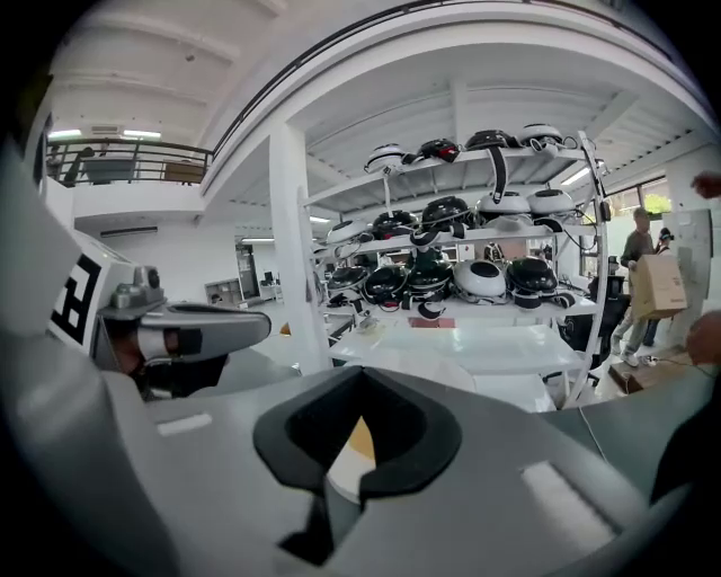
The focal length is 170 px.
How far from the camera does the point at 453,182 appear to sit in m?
1.028

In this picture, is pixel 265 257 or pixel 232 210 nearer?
pixel 232 210

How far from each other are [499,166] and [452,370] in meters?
1.006

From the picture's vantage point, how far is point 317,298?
1.314m

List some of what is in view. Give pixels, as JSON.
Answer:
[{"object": "yellow seat", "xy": [358, 441]}]

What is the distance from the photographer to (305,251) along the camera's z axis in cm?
126.7

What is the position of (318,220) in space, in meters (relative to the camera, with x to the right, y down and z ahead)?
(-1.072, -1.561, 3.895)

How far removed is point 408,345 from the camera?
127.0 cm

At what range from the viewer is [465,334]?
1.248m

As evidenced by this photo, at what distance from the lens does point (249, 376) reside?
1.463m

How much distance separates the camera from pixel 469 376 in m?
0.669

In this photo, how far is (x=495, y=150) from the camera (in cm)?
56.0

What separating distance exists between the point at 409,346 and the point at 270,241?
5050 millimetres

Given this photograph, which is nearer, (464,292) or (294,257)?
(464,292)

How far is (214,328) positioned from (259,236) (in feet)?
17.613

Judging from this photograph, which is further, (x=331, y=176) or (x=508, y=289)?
(x=331, y=176)

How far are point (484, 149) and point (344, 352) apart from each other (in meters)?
1.614

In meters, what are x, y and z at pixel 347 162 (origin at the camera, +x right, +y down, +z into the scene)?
(-0.224, -1.820, 2.215)
